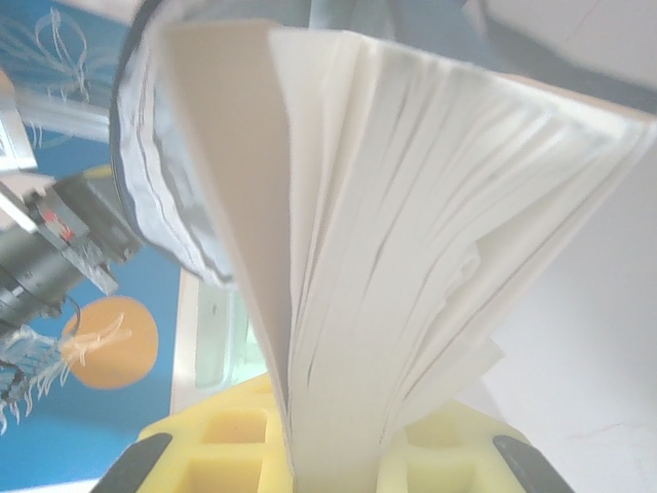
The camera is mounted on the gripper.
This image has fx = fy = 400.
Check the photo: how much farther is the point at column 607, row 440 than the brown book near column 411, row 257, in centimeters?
About 16.8 cm.
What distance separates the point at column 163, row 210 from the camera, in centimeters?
About 27.3 cm.
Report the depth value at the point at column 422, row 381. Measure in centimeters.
About 6.0 cm.
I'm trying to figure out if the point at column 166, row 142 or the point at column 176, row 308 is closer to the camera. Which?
The point at column 166, row 142.
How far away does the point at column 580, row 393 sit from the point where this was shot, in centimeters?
About 23.8 cm.
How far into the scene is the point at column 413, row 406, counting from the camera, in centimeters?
About 6.2 cm.
